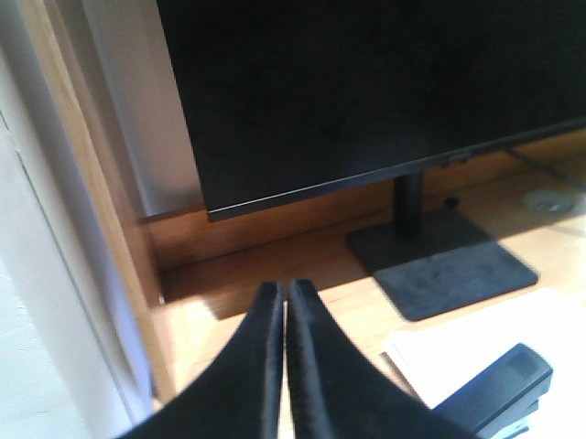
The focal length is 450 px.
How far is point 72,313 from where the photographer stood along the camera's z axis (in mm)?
435

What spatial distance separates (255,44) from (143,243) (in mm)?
234

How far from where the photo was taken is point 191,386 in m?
0.073

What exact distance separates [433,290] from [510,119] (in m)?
0.202

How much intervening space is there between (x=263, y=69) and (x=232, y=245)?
317 mm

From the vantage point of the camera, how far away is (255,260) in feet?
2.053

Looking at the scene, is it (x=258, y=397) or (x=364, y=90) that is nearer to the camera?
(x=258, y=397)

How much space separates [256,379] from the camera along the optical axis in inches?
2.92

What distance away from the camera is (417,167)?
1.522ft

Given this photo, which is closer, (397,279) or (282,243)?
(397,279)

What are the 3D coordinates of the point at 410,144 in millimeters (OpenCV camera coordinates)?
(129, -55, 451)

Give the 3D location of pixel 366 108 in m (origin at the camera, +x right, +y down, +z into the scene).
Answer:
(0.080, -0.086, 0.422)

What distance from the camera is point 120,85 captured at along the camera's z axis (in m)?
0.541

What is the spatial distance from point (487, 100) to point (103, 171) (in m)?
0.363

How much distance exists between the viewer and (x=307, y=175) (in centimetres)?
43.5

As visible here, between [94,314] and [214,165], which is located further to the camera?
[94,314]

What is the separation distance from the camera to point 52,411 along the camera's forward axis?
390 millimetres

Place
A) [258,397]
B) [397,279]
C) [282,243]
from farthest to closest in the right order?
[282,243] → [397,279] → [258,397]

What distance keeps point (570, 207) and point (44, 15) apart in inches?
26.81

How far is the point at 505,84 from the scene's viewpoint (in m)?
0.452

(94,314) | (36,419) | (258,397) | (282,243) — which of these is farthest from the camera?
(282,243)

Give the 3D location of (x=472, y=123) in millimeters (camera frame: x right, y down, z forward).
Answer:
(193, -78, 461)

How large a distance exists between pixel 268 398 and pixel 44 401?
39.2 centimetres
